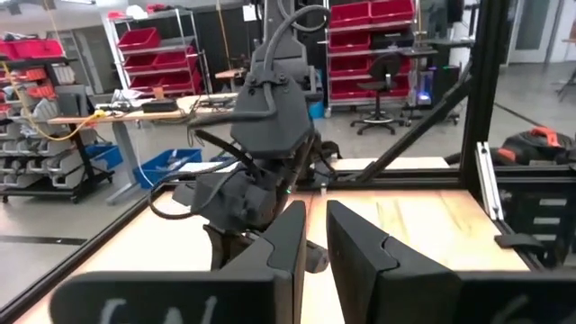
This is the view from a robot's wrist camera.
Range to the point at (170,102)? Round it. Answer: roughly 214 cm
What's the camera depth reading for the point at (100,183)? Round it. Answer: roughly 300 cm
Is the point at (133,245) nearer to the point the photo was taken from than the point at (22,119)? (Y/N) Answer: Y
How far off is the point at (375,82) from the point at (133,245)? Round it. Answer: roughly 349 cm
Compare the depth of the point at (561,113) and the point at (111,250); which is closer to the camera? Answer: the point at (111,250)
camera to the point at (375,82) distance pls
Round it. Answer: roughly 356 cm
